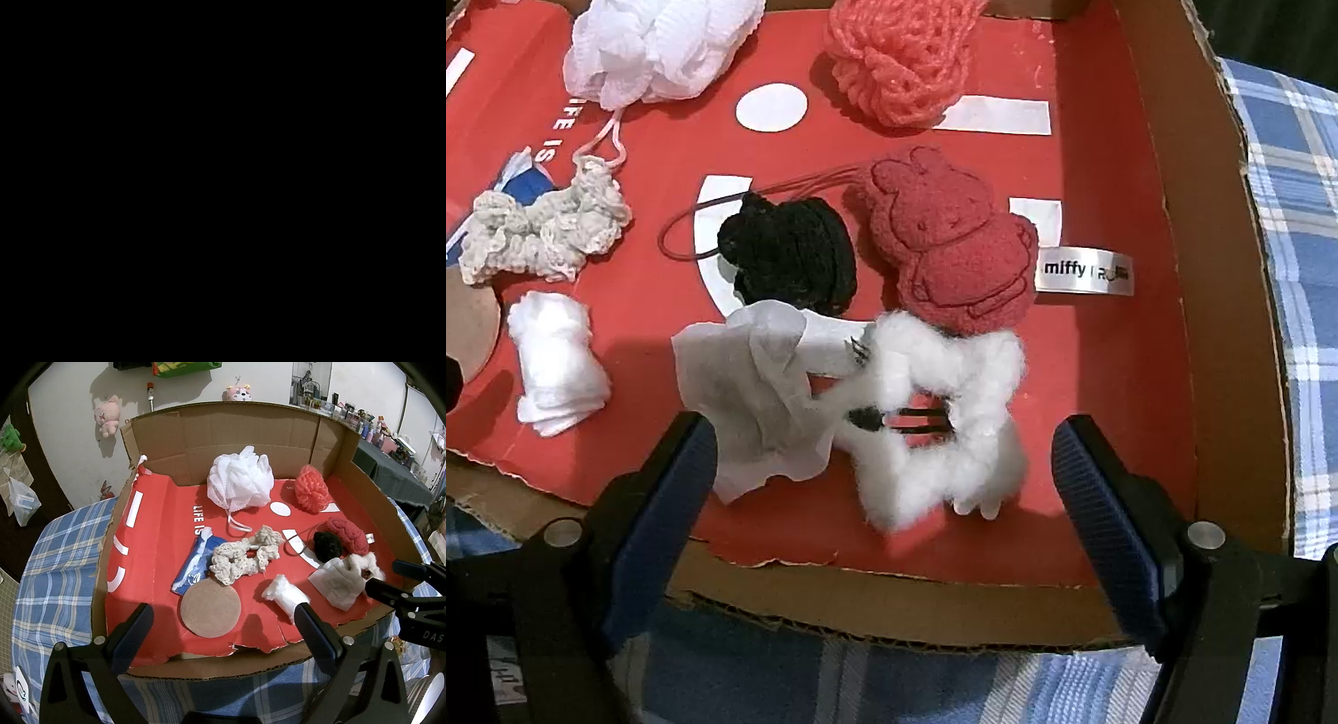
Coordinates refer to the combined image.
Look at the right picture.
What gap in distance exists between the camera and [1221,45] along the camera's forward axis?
738 millimetres

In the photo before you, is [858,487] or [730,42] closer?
[858,487]

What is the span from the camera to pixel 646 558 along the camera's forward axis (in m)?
0.076

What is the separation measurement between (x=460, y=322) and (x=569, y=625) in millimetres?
179

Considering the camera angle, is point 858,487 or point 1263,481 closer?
point 1263,481

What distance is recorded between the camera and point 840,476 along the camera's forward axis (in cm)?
15.6

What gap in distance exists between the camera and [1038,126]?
204 mm

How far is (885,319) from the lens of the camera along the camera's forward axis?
0.526 ft

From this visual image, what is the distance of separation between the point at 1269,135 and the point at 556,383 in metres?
0.312

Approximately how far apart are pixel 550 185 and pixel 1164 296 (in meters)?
0.240

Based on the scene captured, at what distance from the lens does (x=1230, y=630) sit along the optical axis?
5.5cm

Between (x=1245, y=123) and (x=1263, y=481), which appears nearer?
(x=1263, y=481)

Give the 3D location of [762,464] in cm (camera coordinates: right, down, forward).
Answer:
(-3.5, 2.9, 14.7)

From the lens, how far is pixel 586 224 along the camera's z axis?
0.556 feet

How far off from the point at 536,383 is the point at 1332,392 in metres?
0.274

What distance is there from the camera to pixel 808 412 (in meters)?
0.145

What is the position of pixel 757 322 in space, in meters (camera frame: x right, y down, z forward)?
(-0.039, -0.011, 0.159)
